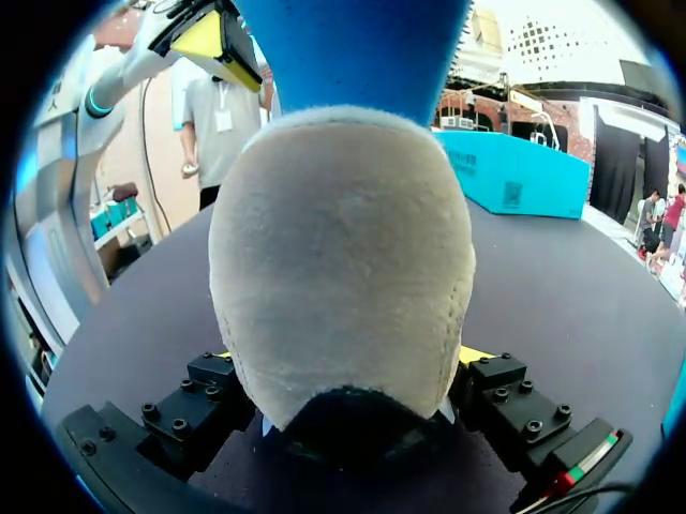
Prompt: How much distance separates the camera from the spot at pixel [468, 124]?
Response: roughly 416.3 centimeters

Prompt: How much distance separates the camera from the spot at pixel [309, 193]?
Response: roughly 4.1 centimeters

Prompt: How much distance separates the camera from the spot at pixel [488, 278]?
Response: roughly 18.4 centimeters

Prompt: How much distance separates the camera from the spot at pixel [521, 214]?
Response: roughly 33.0 centimeters

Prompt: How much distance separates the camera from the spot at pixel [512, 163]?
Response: roughly 28.1 centimeters

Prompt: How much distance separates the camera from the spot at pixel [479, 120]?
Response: roughly 436.0 centimeters

